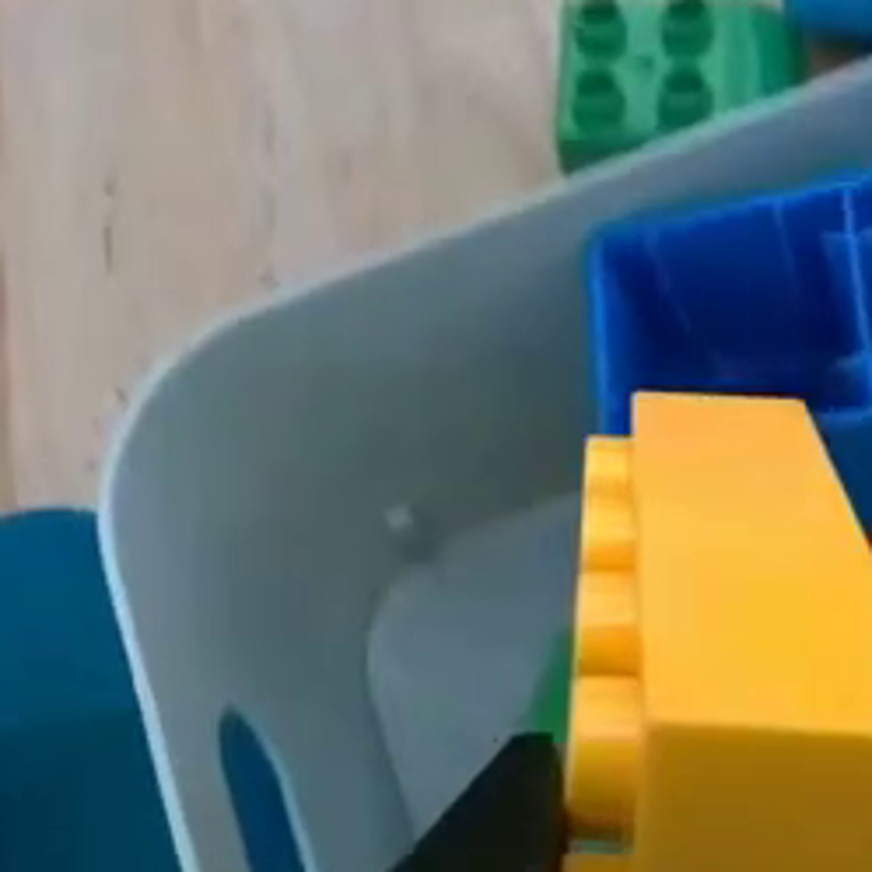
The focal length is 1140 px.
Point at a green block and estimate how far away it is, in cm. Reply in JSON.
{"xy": [677, 57], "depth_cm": 21.0}
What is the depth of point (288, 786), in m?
0.143
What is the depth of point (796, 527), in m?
0.096
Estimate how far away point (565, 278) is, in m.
0.150
